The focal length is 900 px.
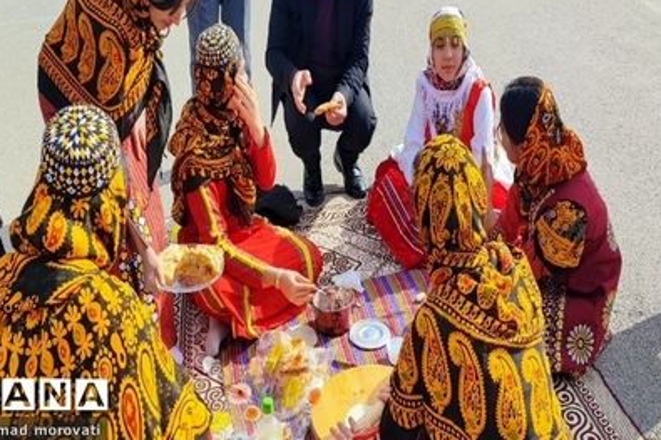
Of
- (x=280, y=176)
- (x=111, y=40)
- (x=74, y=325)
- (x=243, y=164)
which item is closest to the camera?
(x=74, y=325)

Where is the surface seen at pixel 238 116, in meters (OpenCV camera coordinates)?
(-0.40, -0.45, 3.93)

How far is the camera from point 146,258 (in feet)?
10.1

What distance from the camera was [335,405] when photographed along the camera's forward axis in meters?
3.30

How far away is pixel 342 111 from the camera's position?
15.5 feet

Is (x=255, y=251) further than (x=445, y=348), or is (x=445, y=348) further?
(x=255, y=251)

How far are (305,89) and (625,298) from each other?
6.78ft

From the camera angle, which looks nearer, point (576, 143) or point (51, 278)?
point (51, 278)

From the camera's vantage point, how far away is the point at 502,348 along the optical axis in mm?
2345

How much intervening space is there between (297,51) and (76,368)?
3.24 metres

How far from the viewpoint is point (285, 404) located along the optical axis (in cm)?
350

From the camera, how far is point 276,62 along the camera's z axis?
195 inches

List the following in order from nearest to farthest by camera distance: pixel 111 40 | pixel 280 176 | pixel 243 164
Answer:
pixel 111 40, pixel 243 164, pixel 280 176

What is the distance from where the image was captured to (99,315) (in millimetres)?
2127

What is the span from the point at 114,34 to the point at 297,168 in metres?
2.34

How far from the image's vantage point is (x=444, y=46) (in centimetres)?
435

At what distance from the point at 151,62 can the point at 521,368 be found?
2.01 meters

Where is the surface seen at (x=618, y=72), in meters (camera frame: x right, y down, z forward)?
(2.19, -1.12, 6.73)

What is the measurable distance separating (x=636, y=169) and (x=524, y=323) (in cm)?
316

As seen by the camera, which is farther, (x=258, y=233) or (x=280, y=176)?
(x=280, y=176)

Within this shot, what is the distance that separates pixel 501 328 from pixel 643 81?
475cm

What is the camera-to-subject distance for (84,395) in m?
2.11

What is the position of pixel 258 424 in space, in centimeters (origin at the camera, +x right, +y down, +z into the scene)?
(-27, 77, 340)
